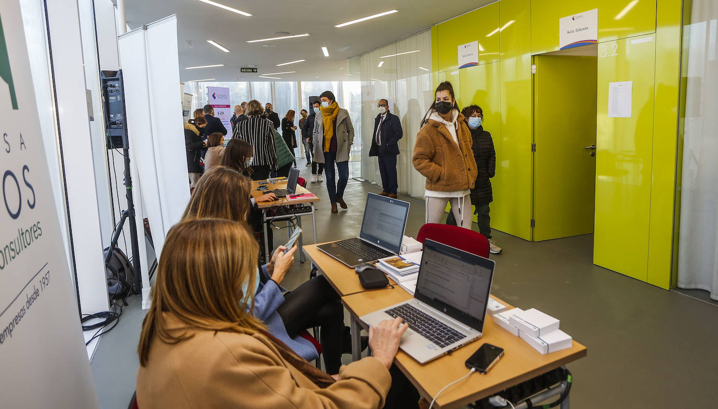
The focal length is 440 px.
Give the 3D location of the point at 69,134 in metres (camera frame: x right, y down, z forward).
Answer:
(-2.08, -0.50, 3.21)

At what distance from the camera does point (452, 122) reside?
153 inches

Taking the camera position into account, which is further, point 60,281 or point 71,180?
point 71,180

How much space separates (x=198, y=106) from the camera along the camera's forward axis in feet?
53.7

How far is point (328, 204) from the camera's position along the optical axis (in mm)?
7777

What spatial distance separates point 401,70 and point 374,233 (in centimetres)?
595

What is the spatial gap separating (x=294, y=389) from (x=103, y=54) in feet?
12.7

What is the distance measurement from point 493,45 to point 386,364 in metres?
4.92

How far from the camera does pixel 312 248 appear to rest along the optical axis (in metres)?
2.72

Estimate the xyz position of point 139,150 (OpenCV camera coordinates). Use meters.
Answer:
(-1.70, -0.42, 3.45)

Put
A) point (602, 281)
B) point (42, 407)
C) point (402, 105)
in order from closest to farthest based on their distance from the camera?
point (42, 407)
point (602, 281)
point (402, 105)

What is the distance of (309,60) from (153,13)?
16.9 ft

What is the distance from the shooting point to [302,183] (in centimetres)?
516

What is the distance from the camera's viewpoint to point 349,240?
275 centimetres

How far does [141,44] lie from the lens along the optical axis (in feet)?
10.8

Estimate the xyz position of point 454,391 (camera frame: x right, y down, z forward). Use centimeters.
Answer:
(27, 53, 126)

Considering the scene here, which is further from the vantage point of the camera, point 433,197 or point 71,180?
point 433,197

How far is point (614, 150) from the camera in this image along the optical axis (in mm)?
4004

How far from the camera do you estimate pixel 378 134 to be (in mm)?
7680

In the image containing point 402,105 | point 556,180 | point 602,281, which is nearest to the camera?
point 602,281

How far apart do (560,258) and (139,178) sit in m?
3.98

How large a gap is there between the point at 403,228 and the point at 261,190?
2.79 metres

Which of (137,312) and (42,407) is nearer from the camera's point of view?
(42,407)
